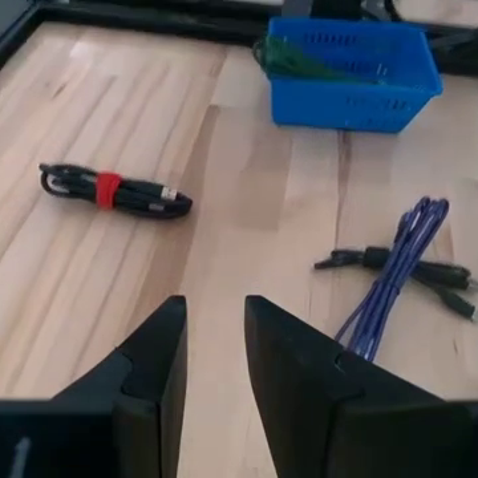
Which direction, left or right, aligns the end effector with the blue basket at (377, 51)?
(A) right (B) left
(A) right
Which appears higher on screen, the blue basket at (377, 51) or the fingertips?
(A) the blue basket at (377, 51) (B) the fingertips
(A) the blue basket at (377, 51)
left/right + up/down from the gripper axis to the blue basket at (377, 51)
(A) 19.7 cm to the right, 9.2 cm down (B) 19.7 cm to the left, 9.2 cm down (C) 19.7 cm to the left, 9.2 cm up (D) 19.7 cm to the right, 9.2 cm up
(D) 19.7 cm to the right, 9.2 cm up
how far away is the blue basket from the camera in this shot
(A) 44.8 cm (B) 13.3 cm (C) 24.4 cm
(A) 44.8 cm
